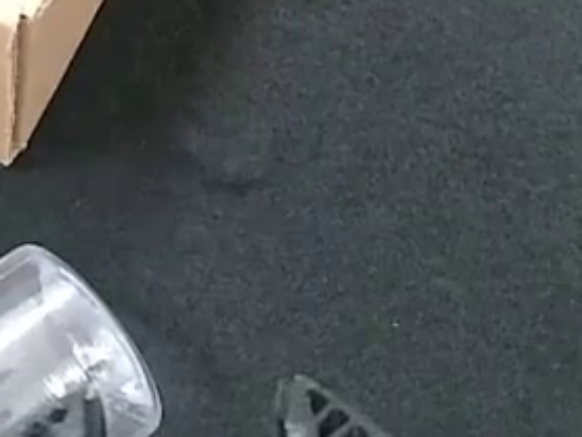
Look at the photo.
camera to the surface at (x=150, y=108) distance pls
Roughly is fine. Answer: 21 cm.
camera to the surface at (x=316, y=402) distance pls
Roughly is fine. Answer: 13 cm.
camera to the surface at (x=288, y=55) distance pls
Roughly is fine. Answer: 23 cm.
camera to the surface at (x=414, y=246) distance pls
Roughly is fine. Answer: 22 cm.
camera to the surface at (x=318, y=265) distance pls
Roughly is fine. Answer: 21 cm.
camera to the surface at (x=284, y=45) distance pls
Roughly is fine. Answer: 23 cm.
